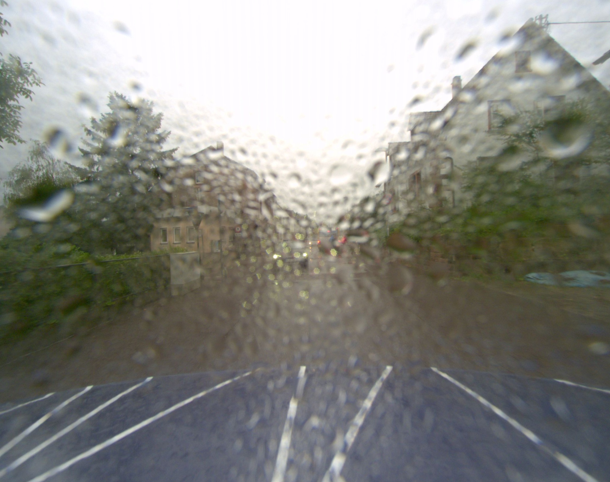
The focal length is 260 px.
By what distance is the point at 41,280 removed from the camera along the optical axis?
368 cm

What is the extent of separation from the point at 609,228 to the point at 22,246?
43747 mm

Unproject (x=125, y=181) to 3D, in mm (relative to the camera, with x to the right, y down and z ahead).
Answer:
(-14917, -4951, 21085)

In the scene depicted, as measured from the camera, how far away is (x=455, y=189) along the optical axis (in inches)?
472

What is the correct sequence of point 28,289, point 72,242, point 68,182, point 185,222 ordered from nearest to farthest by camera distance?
point 28,289 < point 185,222 < point 68,182 < point 72,242

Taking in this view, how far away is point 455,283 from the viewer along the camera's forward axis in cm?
780

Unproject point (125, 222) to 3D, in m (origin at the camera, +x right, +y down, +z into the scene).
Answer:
(-16.05, -1.62, 22.69)

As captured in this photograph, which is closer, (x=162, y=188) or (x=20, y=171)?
(x=162, y=188)

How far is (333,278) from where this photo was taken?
9.92 m

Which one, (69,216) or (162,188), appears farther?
(69,216)

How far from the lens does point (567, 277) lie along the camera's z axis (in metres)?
7.10

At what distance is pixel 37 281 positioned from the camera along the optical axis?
143 inches

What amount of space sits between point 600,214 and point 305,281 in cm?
993

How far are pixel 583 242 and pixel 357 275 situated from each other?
21.9 feet

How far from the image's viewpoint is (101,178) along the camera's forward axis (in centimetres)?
2226

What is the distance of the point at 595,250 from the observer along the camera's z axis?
24.6 ft

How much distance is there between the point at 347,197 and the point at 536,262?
35.8m

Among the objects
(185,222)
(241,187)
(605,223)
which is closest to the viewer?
(605,223)

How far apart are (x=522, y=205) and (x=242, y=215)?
22058 millimetres

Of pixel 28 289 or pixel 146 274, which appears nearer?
pixel 28 289

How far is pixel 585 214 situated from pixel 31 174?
48579mm

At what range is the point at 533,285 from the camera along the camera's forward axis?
7020 mm

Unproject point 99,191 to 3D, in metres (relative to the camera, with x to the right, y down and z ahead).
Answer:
(-17.45, -4.22, 21.55)
